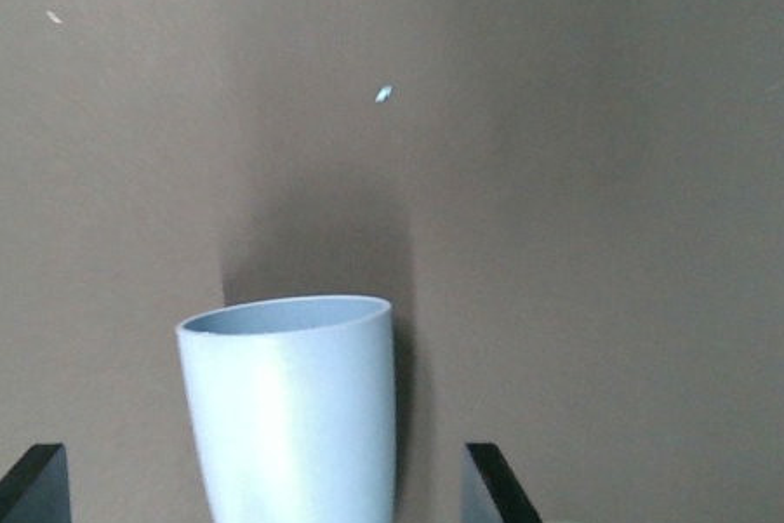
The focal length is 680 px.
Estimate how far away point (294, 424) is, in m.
0.219
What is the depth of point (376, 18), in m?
0.291
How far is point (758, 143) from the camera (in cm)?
28.0
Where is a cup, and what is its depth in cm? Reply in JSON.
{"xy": [289, 388], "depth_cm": 21.7}
